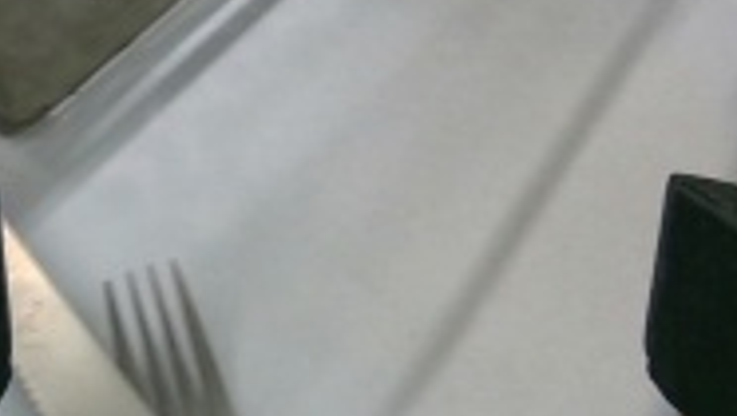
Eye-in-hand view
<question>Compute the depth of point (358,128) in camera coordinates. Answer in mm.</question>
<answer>254 millimeters</answer>
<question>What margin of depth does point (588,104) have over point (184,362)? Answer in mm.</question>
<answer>64 millimeters</answer>
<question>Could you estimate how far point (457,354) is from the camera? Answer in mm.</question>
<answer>226 millimeters</answer>
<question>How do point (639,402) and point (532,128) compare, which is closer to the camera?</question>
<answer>point (639,402)</answer>
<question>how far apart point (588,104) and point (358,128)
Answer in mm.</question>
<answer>73 millimeters</answer>
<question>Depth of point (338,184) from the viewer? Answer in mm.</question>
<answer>244 millimeters</answer>
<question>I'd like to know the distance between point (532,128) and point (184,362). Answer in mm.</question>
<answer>125 millimeters</answer>
